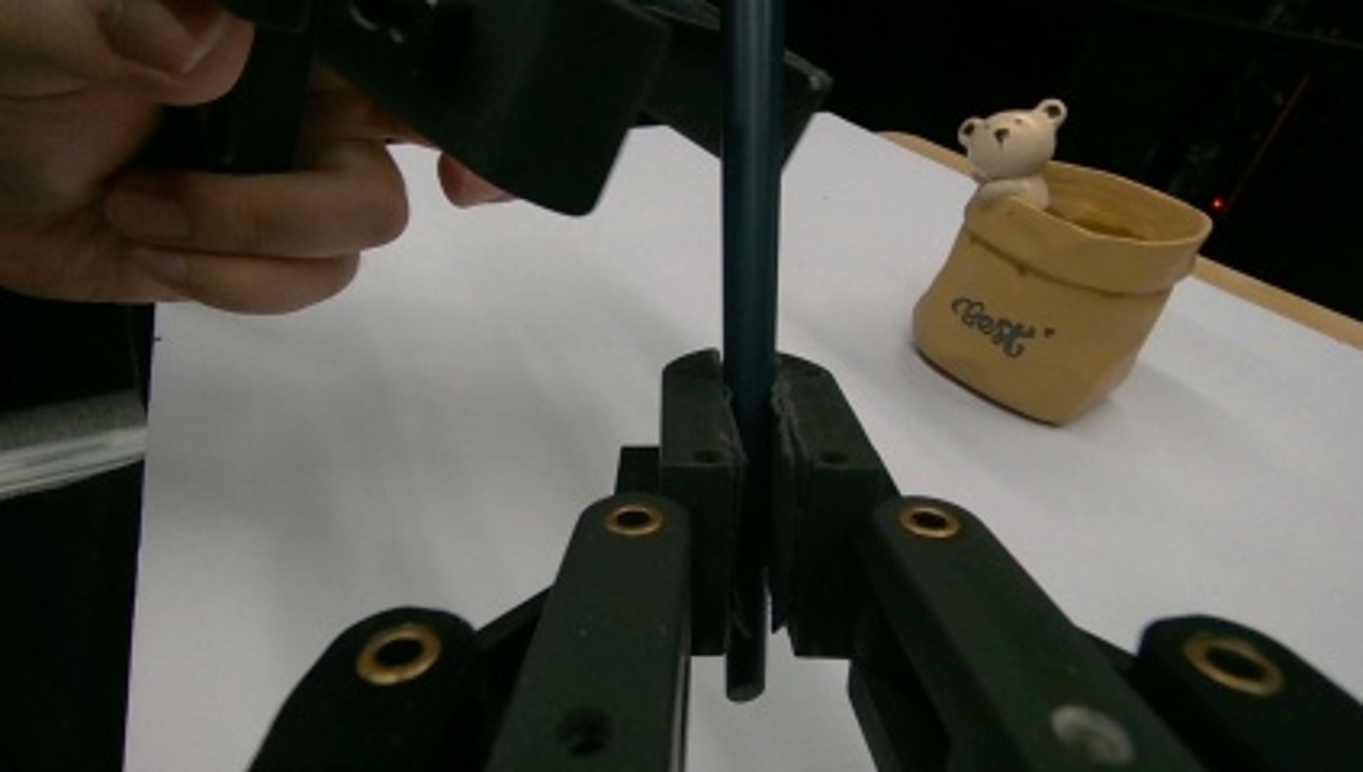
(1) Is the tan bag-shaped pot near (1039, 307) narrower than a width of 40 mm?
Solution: No
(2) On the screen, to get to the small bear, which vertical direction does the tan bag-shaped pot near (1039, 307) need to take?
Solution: Up
